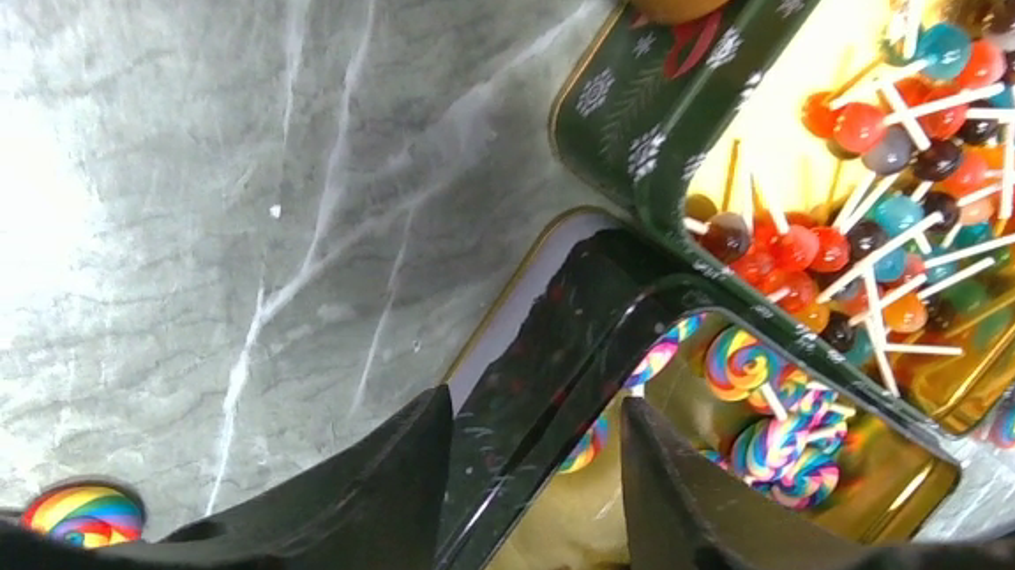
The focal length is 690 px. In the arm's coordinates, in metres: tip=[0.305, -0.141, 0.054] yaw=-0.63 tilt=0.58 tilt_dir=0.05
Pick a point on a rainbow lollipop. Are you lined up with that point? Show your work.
Rainbow lollipop: pixel (96, 514)
Spot straight below the gripper: (465, 316)
Offset right in the image ≈ -0.094 m
Offset up in the image ≈ -0.029 m
Image right, in the arm's axes = (cos(yaw), sin(yaw)) = (cos(-0.63), sin(-0.63)) = (0.808, -0.589)
Image up, in the arm's axes = (-sin(yaw), cos(yaw)) = (0.589, 0.808)
Move = offset right · image right + offset up · image up = -0.094 · (0.808, -0.589) + (-0.029) · (0.589, 0.808) = (-0.093, 0.032) m
Target = tip + move = (0.305, -0.141) + (-0.093, 0.032) = (0.212, -0.109) m
Distance to move = √((-0.093)² + 0.032²) = 0.098 m
Lined up (within 0.02 m)? 0.098 ≥ 0.02, so no
